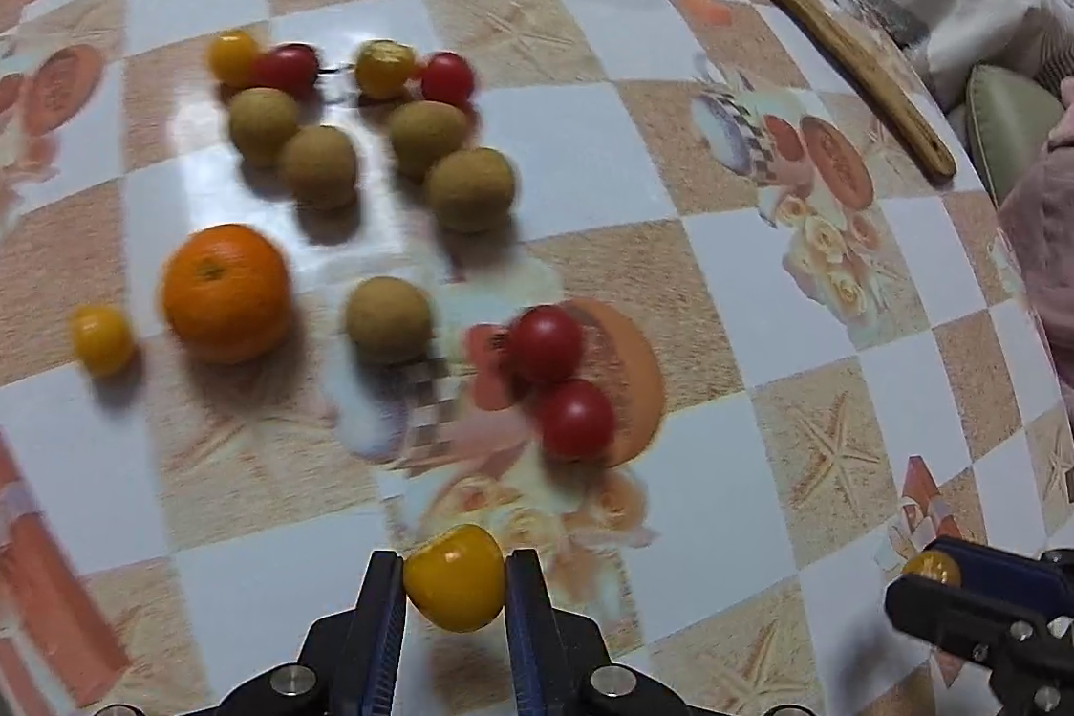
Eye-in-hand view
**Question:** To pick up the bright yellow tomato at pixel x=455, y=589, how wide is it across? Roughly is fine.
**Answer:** ~2 centimeters.

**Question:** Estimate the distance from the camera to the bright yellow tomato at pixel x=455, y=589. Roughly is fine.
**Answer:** ~12 centimeters.

